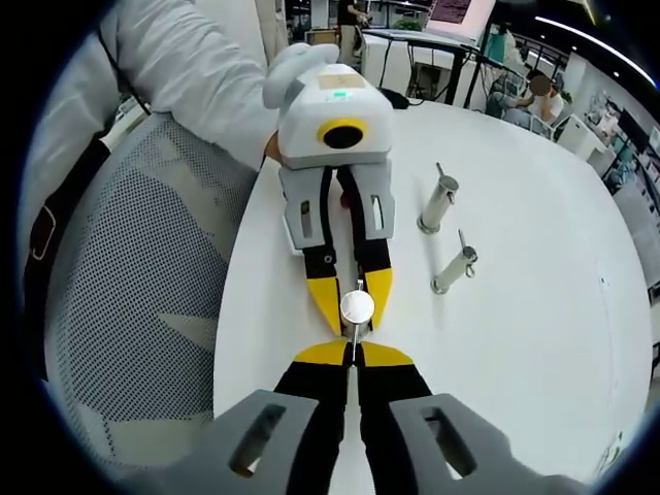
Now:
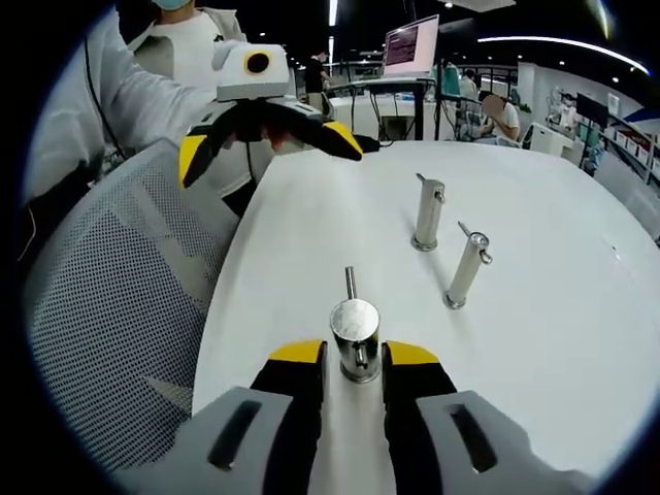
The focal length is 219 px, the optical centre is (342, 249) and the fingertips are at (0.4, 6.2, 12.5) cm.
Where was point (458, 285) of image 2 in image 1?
[445, 277]
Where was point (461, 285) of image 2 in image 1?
[447, 278]
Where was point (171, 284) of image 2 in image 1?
[187, 223]
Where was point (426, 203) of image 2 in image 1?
[438, 195]
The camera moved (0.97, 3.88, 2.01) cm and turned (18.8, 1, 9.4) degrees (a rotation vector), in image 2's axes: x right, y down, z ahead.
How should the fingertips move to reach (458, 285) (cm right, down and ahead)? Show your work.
Same point in image 1: (445, 277)
Lens distortion: large, but it mostly cancels out here
With the camera's turn undone = (445, 277) rotated by (-18.8, -1, -9.4) degrees = (459, 336)
Disparity in y = 336 - 285 = 51 px
Pixels from centre = 336 - 249 = 87 px
Depth = (focal length × move down - pixels from centre × move ahead) / disparity = (219 × 3.88 - 87 × 2.01) / 51 = (849.72 - 174.87) / 51 = 674.85 / 51 = 13.2 cm
Right of the camera ≈ 7.8 cm
Down from the camera ≈ 2.4 cm
Offset = (right, down, depth) - fingertips = (7.8, 2.4, 13.2) - (0.4, 6.2, 12.5) = (7.4, -3.8, 0.7) cm
Between the fingers? no
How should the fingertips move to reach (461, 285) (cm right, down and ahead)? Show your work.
Same point in image 1: (447, 278)
Lens distortion: large, but it mostly cancels out here
With the camera's turn undone = (447, 278) rotated by (-18.8, -1, -9.4) degrees = (461, 337)
Disparity in y = 337 - 285 = 52 px
Pixels from centre = 337 - 249 = 88 px
Depth = (focal length × move down - pixels from centre × move ahead) / disparity = (219 × 3.88 - 88 × 2.01) / 52 = (849.72 - 176.88) / 52 = 672.84 / 52 = 12.9 cm
Right of the camera ≈ 7.9 cm
Down from the camera ≈ 2.4 cm
Offset = (right, down, depth) - fingertips = (7.9, 2.4, 12.9) - (0.4, 6.2, 12.5) = (7.5, -3.8, 0.4) cm
Between the fingers? no
